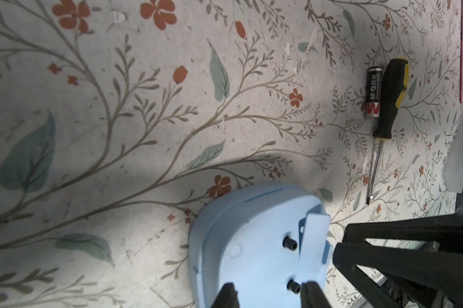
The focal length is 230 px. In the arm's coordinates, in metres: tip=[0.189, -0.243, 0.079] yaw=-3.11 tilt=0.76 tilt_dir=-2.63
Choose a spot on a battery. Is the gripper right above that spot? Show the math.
Battery: pixel (374, 90)
Spot straight below the gripper: (233, 266)
Offset right in the picture ~ 0.181 m
Offset up in the picture ~ 0.097 m
Picture right, in the arm's axes = (cos(yaw), sin(yaw)) = (cos(-3.11), sin(-3.11)) = (-1.000, -0.032)
Picture up, in the arm's axes = (-sin(yaw), cos(yaw)) = (0.032, -1.000)
Move = offset right * picture right + offset up * picture up = 0.181 * (-1.000, -0.032) + 0.097 * (0.032, -1.000) = (-0.178, -0.103) m
Target = tip + move = (0.189, -0.243) + (-0.178, -0.103) = (0.011, -0.346) m
Distance to move = sqrt((-0.178)**2 + (-0.103)**2) = 0.206 m
Lined up (within 0.02 m)? 0.206 >= 0.02, so no
